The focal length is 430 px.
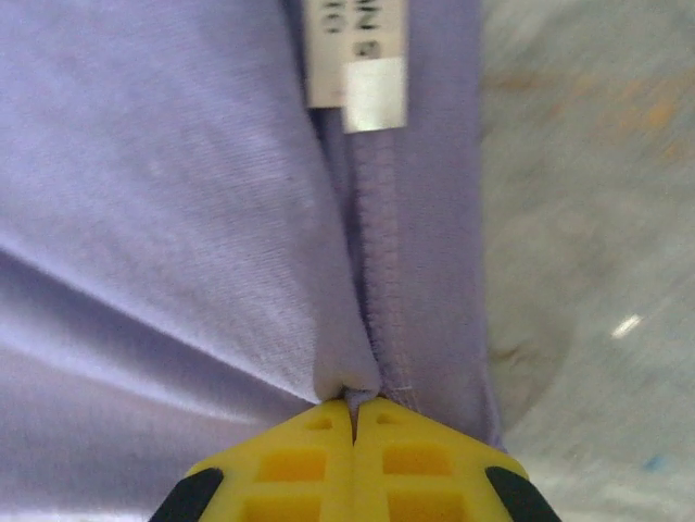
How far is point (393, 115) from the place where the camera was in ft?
0.233

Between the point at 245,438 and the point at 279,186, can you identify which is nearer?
the point at 279,186

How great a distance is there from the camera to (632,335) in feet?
0.257

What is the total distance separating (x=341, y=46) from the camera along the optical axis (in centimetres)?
6.9

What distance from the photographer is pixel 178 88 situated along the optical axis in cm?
7.8

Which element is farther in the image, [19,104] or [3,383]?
[3,383]

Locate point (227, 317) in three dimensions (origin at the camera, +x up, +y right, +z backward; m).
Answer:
(-0.011, -0.024, -0.085)

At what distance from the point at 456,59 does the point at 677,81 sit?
0.034 m

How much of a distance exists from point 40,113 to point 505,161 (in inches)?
3.56

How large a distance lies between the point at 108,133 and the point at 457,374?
0.275 feet

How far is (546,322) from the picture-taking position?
0.082m

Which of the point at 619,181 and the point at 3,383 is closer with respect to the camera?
the point at 619,181

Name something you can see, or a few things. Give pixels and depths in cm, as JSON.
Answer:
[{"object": "white label", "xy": [357, 56], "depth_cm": 6.9}]

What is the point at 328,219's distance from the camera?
0.260 feet

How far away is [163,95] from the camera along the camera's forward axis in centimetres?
7.9

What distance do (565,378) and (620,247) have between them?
28mm

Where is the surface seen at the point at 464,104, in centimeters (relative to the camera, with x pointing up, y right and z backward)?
(2.7, 2.0, -7.3)

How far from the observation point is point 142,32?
0.250ft
